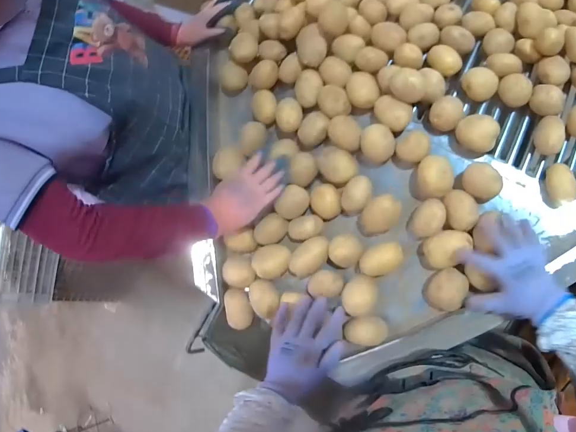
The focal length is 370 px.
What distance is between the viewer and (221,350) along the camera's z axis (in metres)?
0.805

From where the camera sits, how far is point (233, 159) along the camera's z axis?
2.246 ft

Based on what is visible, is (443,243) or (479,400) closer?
(479,400)

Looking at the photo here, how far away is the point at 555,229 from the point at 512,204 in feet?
0.304

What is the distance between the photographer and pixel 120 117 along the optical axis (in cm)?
50.7

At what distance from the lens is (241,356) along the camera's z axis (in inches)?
31.60

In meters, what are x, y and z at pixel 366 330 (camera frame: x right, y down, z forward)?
(0.125, 0.189, 0.570)

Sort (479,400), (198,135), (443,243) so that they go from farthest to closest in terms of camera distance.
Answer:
1. (198,135)
2. (443,243)
3. (479,400)

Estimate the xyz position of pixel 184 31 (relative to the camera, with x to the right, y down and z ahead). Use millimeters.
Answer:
(-239, -401, 713)

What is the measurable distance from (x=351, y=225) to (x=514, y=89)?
14.87 inches

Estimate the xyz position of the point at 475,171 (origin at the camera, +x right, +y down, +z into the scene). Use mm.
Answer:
(297, -68, 525)

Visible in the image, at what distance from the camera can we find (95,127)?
47.7 centimetres

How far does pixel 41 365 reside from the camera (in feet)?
5.879

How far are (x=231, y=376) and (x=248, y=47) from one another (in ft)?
4.123

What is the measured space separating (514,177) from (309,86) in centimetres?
40.8

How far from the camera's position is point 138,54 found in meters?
0.526

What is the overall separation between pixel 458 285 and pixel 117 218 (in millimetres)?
509

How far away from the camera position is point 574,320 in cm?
33.6

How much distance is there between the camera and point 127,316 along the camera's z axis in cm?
155.0

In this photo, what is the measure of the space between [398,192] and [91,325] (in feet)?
5.611

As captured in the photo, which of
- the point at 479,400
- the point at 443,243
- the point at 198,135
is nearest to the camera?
the point at 479,400

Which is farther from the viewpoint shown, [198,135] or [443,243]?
[198,135]
